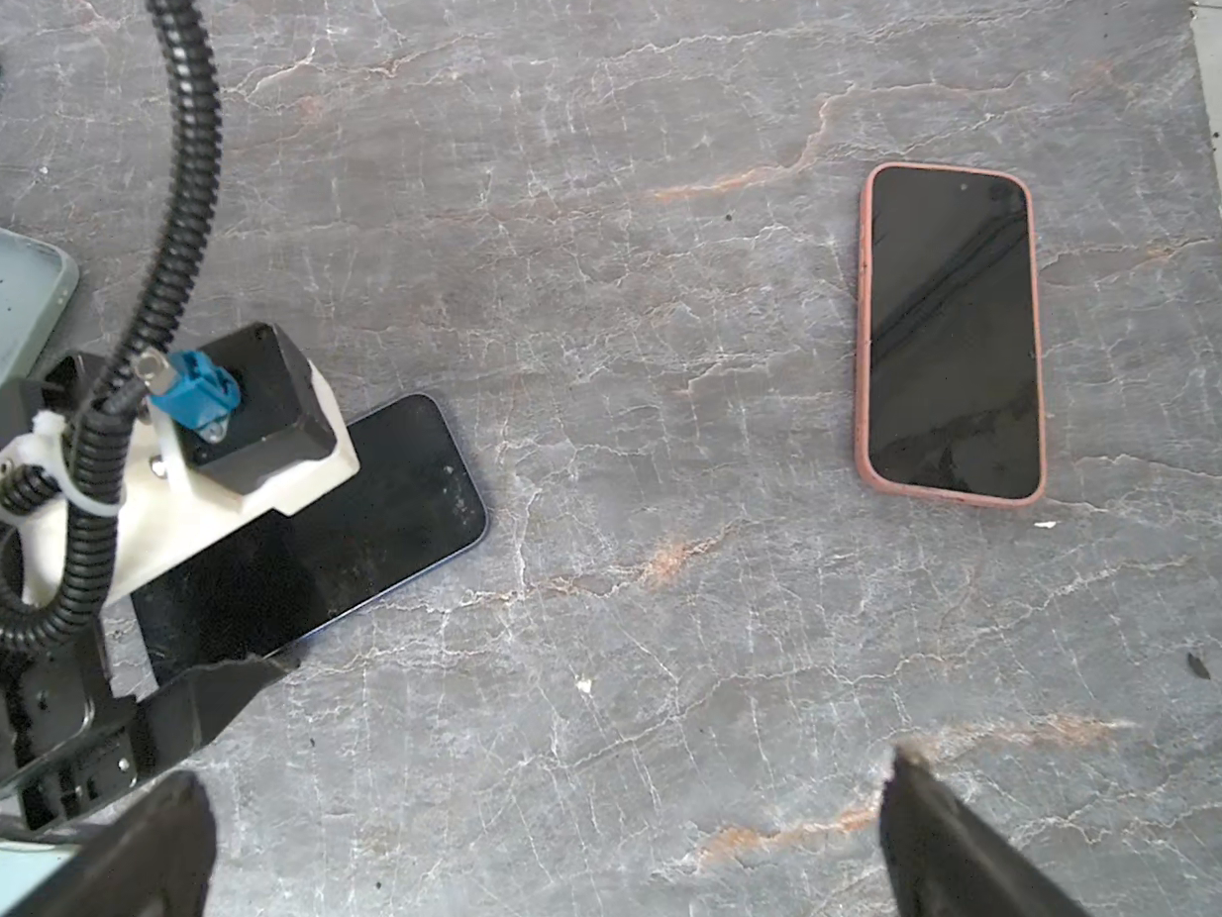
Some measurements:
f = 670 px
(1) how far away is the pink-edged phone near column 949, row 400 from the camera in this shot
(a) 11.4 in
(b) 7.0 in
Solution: a
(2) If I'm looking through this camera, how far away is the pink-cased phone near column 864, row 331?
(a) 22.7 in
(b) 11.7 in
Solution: b
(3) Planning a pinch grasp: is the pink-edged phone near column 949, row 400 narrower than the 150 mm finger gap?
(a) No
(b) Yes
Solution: b
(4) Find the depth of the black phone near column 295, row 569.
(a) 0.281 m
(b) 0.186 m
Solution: a
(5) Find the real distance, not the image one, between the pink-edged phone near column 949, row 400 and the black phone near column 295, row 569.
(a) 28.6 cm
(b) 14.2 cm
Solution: a
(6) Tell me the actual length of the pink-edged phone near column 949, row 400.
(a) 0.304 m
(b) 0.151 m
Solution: b
